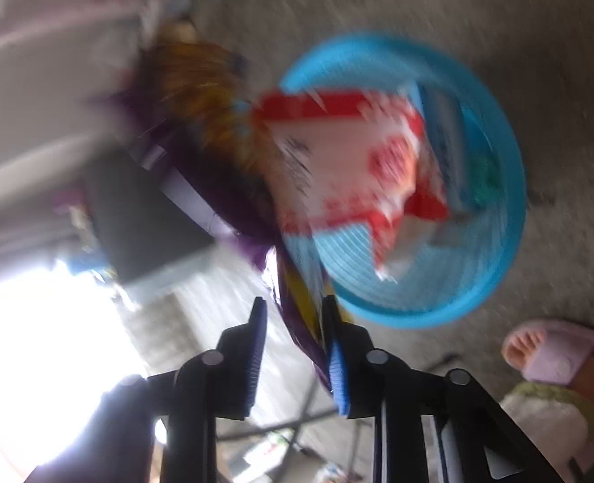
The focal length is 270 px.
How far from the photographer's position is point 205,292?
125.7cm

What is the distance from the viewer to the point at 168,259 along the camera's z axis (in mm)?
912

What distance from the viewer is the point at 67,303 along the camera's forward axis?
166.6 centimetres

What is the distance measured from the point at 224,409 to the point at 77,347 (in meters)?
2.56

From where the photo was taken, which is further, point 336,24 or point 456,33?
point 336,24

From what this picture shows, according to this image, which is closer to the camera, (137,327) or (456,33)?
(456,33)

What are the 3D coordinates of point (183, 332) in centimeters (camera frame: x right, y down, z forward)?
(-102.8, 82.6, 226.7)

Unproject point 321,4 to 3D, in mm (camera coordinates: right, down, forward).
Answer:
(43, -416, 350)

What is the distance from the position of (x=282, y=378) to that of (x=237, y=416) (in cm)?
99.3

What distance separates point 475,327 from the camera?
360 millimetres

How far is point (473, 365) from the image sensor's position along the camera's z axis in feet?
1.22

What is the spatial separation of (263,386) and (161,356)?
1461mm

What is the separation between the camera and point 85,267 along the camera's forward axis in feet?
2.48

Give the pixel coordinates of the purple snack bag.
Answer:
(215, 168)

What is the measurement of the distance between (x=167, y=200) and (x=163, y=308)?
61.44 inches

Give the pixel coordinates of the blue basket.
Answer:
(505, 231)

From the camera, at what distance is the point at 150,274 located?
86.3 centimetres

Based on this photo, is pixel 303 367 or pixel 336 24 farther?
pixel 303 367

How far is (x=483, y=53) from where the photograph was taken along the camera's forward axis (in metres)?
0.22
